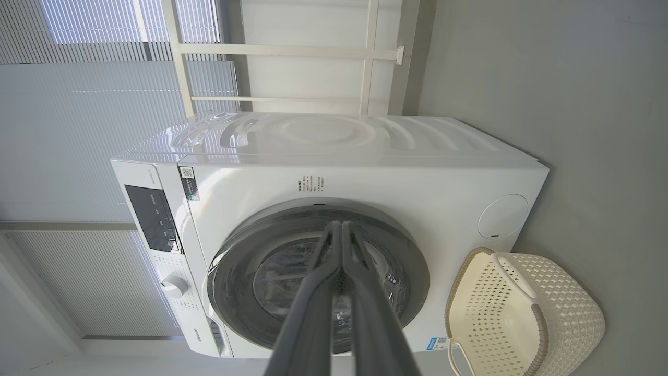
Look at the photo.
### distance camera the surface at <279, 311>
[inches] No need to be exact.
Its depth is about 24 in.

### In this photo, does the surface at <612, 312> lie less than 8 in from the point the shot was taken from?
no

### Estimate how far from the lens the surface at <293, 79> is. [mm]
1074 mm from the camera.

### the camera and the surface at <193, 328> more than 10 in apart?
yes

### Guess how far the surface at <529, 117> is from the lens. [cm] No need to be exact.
That's 53 cm.

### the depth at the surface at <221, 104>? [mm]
About 1087 mm.

